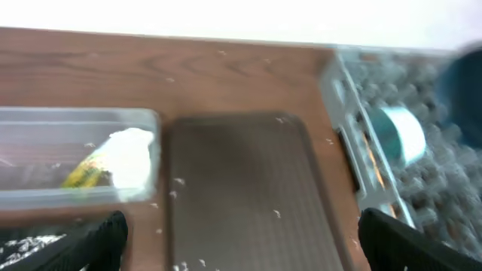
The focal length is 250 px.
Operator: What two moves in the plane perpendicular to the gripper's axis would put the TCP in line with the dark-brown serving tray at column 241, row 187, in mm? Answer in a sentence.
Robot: It's 3 mm left and 211 mm down in the gripper's frame.
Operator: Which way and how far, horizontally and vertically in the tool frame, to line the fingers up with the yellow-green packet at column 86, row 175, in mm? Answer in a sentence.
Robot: The sideways and vertical offset from the gripper's axis to the yellow-green packet at column 86, row 175 is 250 mm left and 155 mm down.
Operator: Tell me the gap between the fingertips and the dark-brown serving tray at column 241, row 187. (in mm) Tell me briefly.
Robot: 359 mm, roughly.
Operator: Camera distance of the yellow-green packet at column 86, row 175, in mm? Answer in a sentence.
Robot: That's 388 mm.
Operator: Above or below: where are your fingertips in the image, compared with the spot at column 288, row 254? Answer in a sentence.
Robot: In the image, the fingertips are above the spot at column 288, row 254.
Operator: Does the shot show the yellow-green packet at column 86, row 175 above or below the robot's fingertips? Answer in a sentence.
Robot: In the shot, the yellow-green packet at column 86, row 175 is above the robot's fingertips.
